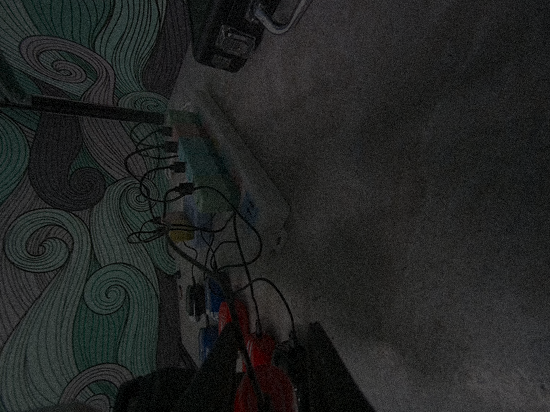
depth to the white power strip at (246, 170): 0.26 m
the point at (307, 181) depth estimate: 0.22 m
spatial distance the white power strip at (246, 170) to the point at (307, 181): 0.08 m
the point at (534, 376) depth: 0.11 m
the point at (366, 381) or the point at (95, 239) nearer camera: the point at (366, 381)
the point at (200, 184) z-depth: 0.25 m
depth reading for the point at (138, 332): 0.71 m
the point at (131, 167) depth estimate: 0.75 m
